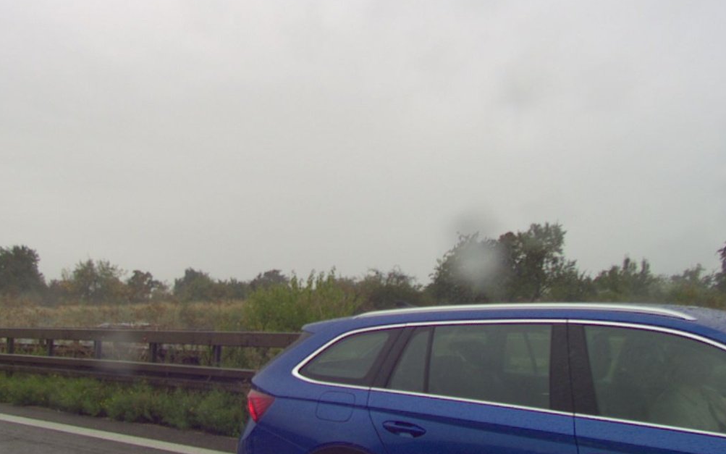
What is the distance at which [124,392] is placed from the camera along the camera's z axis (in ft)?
31.9

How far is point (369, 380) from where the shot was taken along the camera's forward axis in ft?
14.0

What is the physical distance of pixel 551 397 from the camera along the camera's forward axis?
3.55 m

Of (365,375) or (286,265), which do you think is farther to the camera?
(286,265)

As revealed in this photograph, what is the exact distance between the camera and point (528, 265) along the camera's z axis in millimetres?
71580

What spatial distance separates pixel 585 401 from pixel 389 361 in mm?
1031

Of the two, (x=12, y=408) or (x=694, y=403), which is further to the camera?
(x=12, y=408)

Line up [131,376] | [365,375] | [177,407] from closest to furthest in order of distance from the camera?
[365,375], [177,407], [131,376]

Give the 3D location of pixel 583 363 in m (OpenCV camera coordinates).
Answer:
(0.96, 0.59, 3.33)

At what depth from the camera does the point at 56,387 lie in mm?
10326

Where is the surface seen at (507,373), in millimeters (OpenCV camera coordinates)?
(658, 664, 3431)

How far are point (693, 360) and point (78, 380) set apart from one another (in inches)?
377

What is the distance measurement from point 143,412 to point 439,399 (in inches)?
222

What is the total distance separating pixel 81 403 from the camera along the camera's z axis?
31.7ft

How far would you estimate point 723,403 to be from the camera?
9.34 ft

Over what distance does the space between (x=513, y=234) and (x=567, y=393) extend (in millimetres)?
72332

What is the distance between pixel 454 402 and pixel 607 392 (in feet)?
4.16

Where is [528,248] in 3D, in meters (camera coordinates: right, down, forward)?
(15.22, 2.10, 70.92)

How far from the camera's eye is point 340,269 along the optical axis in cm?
1118

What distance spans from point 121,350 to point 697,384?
11.2 meters

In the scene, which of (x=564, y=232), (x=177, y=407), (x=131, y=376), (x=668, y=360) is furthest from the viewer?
(x=564, y=232)

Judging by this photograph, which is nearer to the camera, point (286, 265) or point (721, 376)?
point (721, 376)

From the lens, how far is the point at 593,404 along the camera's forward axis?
3677 millimetres
